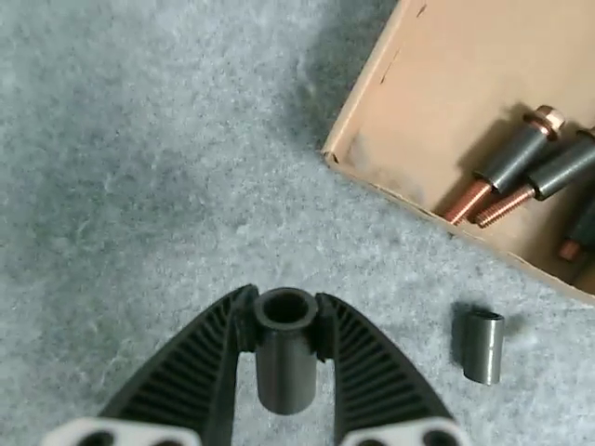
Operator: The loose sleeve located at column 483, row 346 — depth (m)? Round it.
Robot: Around 0.21 metres.
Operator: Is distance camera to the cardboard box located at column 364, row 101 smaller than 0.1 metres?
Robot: no
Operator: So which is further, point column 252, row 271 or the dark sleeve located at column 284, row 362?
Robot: Point column 252, row 271 is the farther one.
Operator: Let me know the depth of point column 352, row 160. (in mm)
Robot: That's 230 millimetres.
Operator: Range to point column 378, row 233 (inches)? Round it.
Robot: I'd estimate 9 inches.
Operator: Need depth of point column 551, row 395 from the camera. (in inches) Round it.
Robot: 9 inches, roughly.
